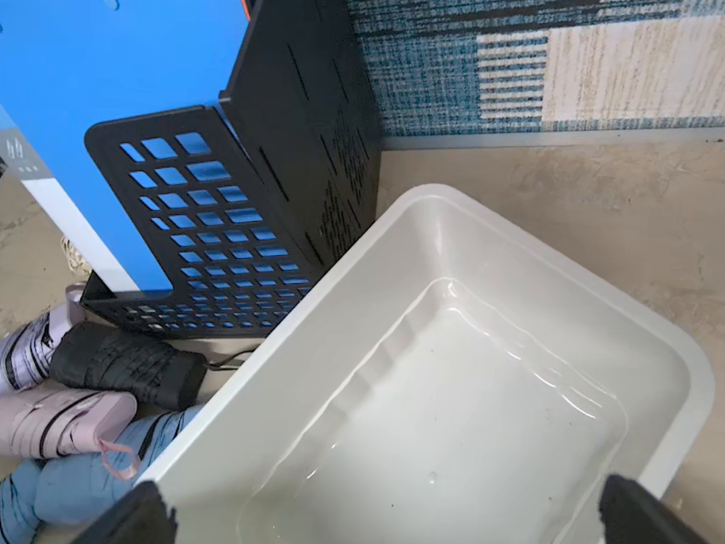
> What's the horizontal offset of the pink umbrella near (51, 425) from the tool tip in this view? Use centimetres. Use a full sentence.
Compared with the fingertips, the pink umbrella near (51, 425) sits off to the side by 30.2 cm left.
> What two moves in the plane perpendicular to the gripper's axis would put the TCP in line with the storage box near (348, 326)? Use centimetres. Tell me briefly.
Go 3.0 cm left and 11.4 cm down.
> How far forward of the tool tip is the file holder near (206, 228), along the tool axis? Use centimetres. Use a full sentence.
The file holder near (206, 228) lies ahead of the gripper tips, along the gripper axis, by 21.9 cm.
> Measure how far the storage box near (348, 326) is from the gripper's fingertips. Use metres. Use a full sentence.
The storage box near (348, 326) sits 0.251 m from the gripper's fingertips.
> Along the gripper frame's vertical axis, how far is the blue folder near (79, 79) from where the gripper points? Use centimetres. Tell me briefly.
You'd move 4.8 cm up.
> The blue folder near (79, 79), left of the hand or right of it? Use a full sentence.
Compared with the jaws, the blue folder near (79, 79) is off to the left.
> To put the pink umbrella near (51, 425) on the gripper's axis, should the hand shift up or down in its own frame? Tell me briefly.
Go down.
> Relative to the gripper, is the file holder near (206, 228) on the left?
Yes.
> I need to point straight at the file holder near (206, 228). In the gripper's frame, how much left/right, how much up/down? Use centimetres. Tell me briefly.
You'd move 12.3 cm left and 3.7 cm down.
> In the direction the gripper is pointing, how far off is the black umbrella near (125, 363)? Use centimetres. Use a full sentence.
Measured along the approach axis, the fingertips are short of the black umbrella near (125, 363) by 29.3 cm.
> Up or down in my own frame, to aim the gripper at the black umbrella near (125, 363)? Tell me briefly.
It's down in the gripper's frame.
